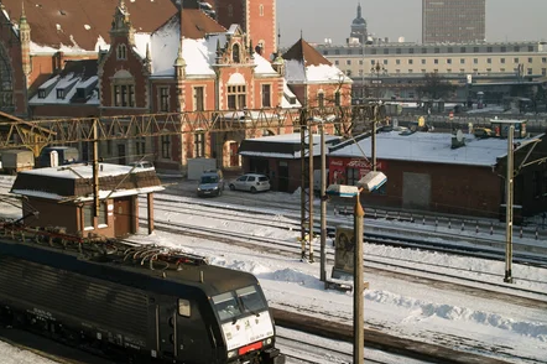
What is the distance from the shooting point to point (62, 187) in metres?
39.4

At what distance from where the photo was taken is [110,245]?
24.0 m

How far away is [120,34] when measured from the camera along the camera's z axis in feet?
226

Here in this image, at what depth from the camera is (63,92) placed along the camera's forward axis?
78472mm

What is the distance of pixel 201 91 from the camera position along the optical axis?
67.2 meters

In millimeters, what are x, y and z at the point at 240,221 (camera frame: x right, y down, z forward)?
(-1899, 2255, 46387)

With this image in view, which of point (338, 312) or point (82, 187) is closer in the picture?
point (338, 312)

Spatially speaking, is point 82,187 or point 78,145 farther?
point 78,145

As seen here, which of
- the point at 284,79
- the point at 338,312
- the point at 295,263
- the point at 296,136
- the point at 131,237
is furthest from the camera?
the point at 284,79

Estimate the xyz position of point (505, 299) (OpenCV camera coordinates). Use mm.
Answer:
(8475, 4276, 29492)

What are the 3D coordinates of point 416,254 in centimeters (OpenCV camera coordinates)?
(652, 330, 3675)

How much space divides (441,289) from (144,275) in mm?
14400

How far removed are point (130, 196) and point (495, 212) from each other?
20465 millimetres

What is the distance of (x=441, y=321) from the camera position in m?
26.5

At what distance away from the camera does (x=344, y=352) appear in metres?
23.1

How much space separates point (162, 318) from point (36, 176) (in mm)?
23793

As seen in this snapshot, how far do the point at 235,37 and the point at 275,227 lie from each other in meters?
29.0

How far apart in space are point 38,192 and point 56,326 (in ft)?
59.4

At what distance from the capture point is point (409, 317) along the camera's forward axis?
26.9 meters

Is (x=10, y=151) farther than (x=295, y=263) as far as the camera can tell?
Yes

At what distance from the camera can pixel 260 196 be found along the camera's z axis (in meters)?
55.2

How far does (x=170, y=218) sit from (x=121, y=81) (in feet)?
84.7

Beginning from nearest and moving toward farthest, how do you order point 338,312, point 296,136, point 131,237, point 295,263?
point 338,312, point 295,263, point 131,237, point 296,136
